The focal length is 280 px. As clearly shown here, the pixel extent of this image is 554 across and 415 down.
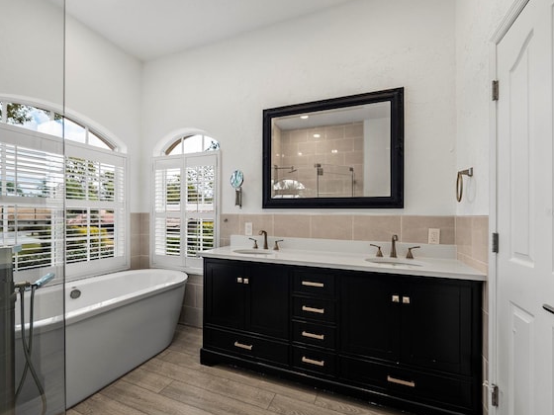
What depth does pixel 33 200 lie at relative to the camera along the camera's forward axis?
1127 mm

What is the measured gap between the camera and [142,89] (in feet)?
11.3

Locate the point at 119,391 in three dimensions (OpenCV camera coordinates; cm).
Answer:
(-114, 133, 195)

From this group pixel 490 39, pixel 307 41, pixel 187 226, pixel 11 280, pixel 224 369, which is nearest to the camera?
pixel 11 280

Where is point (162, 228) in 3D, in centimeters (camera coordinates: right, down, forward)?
(-138, 26, 330)

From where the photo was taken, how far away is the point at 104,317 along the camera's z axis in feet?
6.47

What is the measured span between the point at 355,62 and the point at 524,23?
4.51 feet

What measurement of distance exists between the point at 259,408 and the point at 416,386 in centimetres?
101

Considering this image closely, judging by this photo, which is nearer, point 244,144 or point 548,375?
point 548,375

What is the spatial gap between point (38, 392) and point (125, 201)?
2431 mm

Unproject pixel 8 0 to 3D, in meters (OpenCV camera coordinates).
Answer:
(-1.07, -0.82, 1.08)

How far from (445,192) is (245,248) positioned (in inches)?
70.4

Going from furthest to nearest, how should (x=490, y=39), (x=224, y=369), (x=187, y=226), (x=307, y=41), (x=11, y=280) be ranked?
1. (x=187, y=226)
2. (x=307, y=41)
3. (x=224, y=369)
4. (x=490, y=39)
5. (x=11, y=280)

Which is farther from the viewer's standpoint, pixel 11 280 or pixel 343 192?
pixel 343 192

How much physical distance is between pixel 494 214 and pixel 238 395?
1956 mm

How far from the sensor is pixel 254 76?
9.45 ft

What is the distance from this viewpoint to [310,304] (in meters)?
2.01

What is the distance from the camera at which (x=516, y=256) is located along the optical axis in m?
1.32

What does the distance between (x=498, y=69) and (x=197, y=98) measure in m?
2.68

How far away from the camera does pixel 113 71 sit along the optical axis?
3.09m

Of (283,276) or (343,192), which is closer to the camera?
(283,276)

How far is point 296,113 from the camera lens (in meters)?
2.67

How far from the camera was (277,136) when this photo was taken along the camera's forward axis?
2740mm
